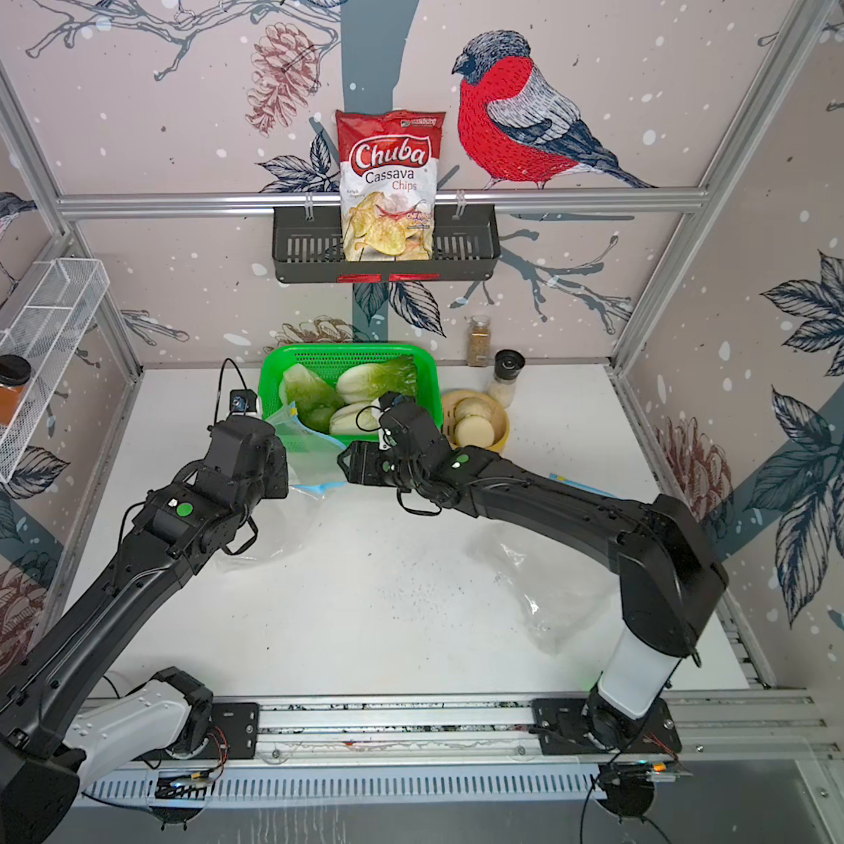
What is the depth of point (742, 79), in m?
0.82
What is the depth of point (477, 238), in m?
0.96
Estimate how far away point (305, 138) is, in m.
0.90
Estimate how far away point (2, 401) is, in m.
0.68
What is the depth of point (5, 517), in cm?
84.0
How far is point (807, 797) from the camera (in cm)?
70.5
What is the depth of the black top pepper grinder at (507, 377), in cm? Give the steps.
Opposite edges: (504, 406), (510, 348)
Real size: about 12.6 cm
Size in the image = sqrt((510 - 504)^2 + (406 - 348)^2) = 58 px
Focal length: about 510 px
Depth = focal length * real size / size in the image = 510 * 12.6 / 58 = 110.8 cm
